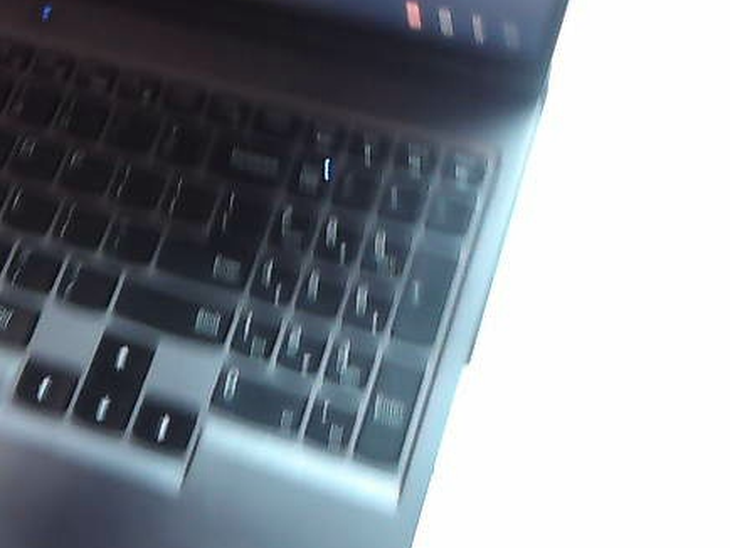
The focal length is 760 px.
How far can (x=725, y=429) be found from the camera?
0.792 feet

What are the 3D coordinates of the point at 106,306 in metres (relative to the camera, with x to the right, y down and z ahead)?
(-0.084, 0.011, 0.246)

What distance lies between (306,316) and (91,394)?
7.3 centimetres

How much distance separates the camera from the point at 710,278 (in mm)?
254

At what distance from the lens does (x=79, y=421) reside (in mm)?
238

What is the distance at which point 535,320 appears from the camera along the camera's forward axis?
255 mm

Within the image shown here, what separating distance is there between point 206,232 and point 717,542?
183 millimetres

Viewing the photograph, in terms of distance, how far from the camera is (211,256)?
24.7 cm

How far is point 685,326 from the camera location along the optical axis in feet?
0.82

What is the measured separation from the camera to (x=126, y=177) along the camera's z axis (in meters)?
0.26

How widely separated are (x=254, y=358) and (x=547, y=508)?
10.1 centimetres

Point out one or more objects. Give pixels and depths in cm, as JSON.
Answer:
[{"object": "keypad", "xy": [120, 227], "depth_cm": 25.2}]

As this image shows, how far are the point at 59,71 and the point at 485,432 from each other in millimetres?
193

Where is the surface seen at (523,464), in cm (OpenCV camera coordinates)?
(5.0, 6.0, 24.3)

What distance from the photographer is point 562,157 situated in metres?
0.27
